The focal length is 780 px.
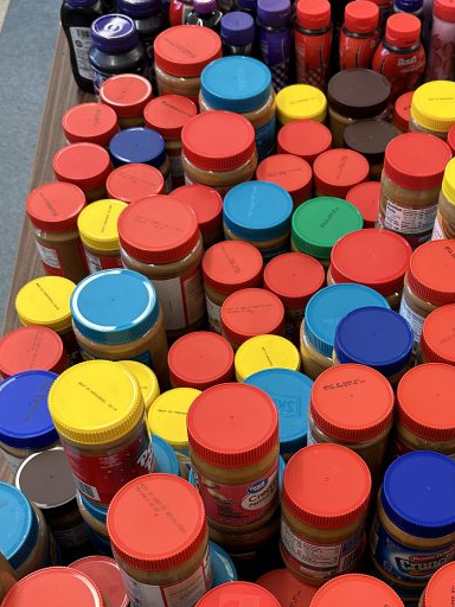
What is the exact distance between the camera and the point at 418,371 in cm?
87

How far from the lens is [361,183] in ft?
4.17

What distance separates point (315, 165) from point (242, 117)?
0.14 m

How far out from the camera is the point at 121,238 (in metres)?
1.08

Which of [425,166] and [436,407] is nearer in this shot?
[436,407]

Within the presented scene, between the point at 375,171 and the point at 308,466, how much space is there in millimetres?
676

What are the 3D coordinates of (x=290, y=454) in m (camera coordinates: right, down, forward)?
(0.08, 0.19, 0.96)

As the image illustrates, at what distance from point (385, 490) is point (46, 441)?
437 mm

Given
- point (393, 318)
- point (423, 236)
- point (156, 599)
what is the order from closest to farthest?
1. point (156, 599)
2. point (393, 318)
3. point (423, 236)

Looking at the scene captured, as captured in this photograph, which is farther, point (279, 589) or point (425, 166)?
point (425, 166)

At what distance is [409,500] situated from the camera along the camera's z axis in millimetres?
786

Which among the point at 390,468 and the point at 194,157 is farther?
the point at 194,157

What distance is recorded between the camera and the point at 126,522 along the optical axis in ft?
2.43

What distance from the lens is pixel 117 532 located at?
2.40ft

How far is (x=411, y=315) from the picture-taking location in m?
0.99

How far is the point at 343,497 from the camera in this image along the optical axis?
78cm

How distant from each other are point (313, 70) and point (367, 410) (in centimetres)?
84

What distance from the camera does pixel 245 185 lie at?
121 cm

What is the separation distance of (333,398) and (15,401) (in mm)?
413

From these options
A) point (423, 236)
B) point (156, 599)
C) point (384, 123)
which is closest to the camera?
point (156, 599)

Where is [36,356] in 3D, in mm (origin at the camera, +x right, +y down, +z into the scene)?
(-256, 73, 1076)

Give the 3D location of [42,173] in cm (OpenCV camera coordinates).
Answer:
(-36, -24, 159)

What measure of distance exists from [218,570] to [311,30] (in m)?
0.98
